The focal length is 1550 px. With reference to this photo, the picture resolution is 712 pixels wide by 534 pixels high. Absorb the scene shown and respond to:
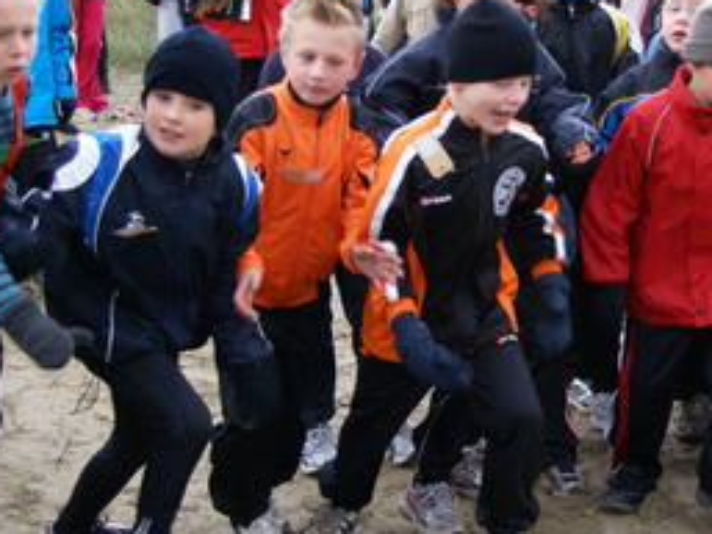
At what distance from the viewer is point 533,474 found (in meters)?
4.43

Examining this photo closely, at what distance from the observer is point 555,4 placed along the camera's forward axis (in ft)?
18.6

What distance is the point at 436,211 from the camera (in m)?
4.41

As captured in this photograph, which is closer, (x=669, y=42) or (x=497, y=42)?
(x=497, y=42)

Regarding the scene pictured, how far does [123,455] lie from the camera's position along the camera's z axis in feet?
14.7

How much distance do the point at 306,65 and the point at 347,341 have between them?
8.68 feet

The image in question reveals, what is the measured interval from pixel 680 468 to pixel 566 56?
5.11ft

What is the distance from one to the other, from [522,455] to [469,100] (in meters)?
1.01

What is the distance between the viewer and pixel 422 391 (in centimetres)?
459

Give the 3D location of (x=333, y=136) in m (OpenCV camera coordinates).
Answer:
(-0.06, -0.39, 4.71)

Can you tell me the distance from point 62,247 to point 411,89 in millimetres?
1447

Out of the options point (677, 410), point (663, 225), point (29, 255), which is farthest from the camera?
point (677, 410)

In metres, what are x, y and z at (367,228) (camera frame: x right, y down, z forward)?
(0.03, -0.11, 4.41)

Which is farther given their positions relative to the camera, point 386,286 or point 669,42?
point 669,42

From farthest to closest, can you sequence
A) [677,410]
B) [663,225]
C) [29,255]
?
[677,410]
[663,225]
[29,255]

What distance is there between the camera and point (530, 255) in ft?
15.0

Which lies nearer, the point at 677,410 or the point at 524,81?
the point at 524,81

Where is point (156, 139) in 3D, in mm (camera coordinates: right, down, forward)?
(-512, -330, 4067)

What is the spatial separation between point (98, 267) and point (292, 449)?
975 millimetres

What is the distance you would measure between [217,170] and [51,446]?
6.52ft

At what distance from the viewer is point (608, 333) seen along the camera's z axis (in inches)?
210

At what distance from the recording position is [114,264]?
13.3ft

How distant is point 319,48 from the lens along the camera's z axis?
458 centimetres
